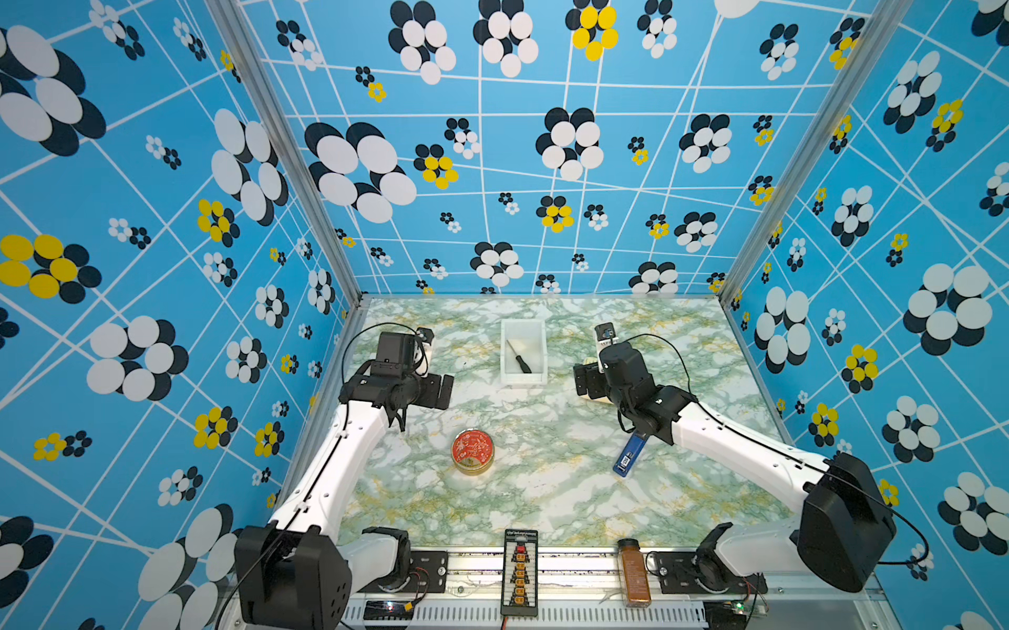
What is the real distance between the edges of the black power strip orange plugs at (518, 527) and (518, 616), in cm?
14.4
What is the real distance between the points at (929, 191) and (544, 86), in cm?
71.4
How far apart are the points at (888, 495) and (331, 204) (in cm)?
137.8
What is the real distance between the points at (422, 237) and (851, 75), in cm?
101.6
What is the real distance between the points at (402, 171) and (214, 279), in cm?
47.7
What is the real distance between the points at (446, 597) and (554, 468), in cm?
33.0
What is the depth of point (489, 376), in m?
1.038
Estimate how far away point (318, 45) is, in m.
0.756
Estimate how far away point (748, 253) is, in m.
1.097
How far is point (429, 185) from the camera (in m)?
0.974
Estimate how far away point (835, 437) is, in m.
0.843
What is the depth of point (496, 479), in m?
0.870
